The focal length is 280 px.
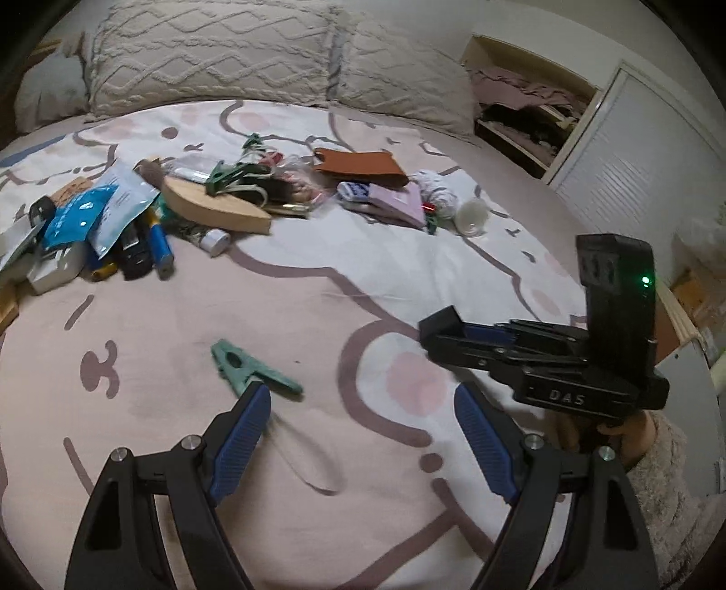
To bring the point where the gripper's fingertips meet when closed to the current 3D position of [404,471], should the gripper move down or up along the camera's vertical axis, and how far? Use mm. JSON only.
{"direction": "down", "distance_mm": 47}

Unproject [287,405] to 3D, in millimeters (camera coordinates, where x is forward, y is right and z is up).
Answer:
(130, -36, -47)

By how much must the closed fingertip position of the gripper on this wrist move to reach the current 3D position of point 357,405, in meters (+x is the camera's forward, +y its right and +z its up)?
(0.011, -0.001, -0.015)

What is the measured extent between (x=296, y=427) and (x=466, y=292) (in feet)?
0.62

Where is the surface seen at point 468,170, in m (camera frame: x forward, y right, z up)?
(0.607, 0.276, 0.359)

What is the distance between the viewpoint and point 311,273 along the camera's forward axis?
0.19 meters

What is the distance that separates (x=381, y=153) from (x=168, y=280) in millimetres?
258

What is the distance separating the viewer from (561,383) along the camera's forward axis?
0.363 feet

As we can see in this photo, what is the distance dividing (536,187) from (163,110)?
43.69 inches

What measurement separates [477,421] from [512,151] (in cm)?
145.4

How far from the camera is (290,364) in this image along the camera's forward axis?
0.14 metres

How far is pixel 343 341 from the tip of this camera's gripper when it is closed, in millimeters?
39

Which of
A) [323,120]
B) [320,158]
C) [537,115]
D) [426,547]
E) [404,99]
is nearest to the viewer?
[426,547]

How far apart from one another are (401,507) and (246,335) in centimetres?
12.2

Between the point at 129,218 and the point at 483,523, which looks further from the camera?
the point at 129,218

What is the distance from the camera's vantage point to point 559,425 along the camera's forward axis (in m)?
0.17

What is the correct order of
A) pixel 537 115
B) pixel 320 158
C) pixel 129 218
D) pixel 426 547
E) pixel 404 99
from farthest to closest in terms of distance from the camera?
1. pixel 537 115
2. pixel 404 99
3. pixel 320 158
4. pixel 129 218
5. pixel 426 547

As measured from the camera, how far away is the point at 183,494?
1.88 inches

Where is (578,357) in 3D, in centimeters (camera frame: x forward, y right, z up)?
(13.1, 13.5, -2.9)

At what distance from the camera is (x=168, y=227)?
17.2cm

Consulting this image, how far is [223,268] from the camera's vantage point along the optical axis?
0.17 m

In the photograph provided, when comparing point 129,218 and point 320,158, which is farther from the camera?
point 320,158

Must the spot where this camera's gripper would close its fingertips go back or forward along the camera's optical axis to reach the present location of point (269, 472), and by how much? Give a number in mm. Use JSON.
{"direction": "back", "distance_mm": 25}

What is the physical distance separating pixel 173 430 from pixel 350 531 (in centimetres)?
9.3

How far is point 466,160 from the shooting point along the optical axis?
0.68 metres

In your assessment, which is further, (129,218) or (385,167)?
(385,167)

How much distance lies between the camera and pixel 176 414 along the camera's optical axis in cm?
10.6
